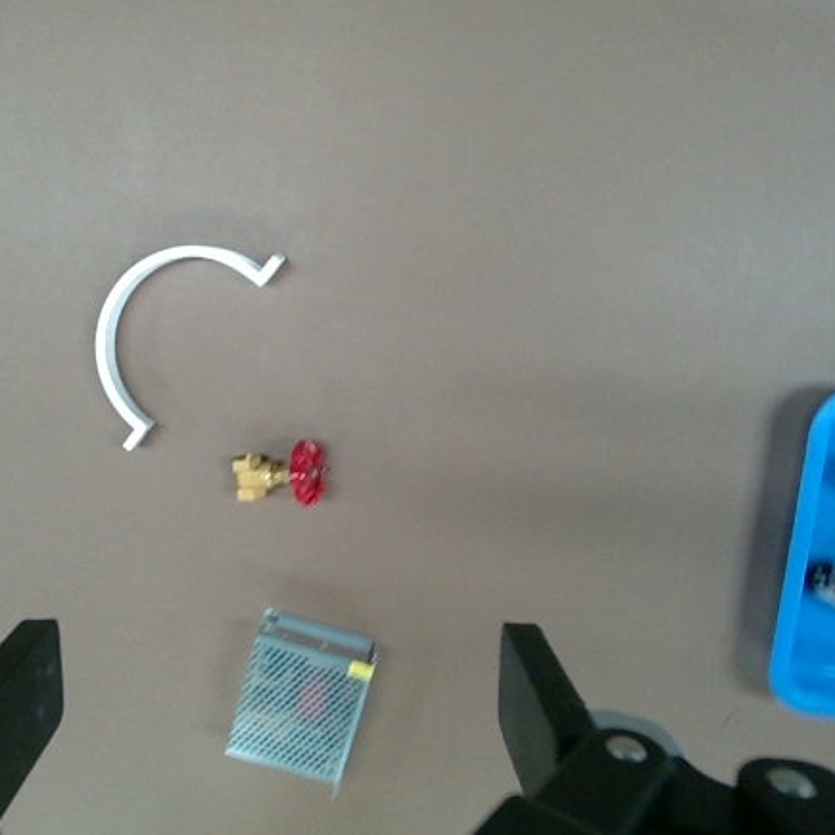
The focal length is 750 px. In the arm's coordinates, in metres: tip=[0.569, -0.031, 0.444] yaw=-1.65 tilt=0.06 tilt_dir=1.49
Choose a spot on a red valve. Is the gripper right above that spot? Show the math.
Red valve: pixel (310, 469)
Going straight down, the gripper lands at: (349, 409)
Offset right in the image ~ -0.031 m
Offset up in the image ~ -0.042 m
Image right, in the arm's axes = (cos(yaw), sin(yaw)) = (cos(-1.65), sin(-1.65)) = (-0.079, -0.997)
Image up, in the arm's axes = (-sin(yaw), cos(yaw)) = (0.997, -0.079)
Move = offset right * image right + offset up * image up = -0.031 * (-0.079, -0.997) + (-0.042) * (0.997, -0.079) = (-0.039, 0.034) m
Goal = tip + move = (0.569, -0.031) + (-0.039, 0.034) = (0.530, 0.003) m
Distance to move = sqrt((-0.039)**2 + 0.034**2) = 0.052 m
Lined up (within 0.02 m)? 0.052 >= 0.02, so no
